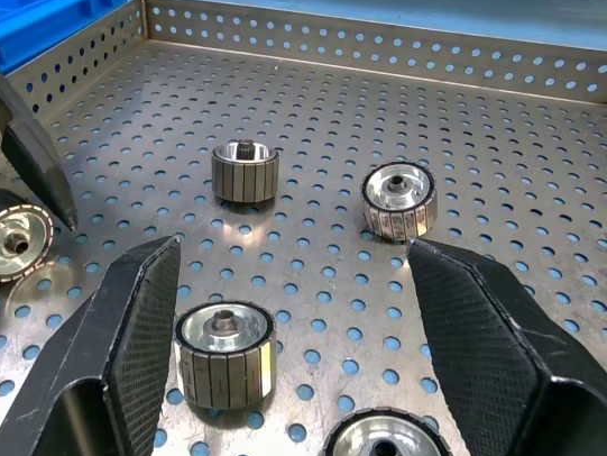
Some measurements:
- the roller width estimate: 35 millimeters
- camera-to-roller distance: 155 millimeters
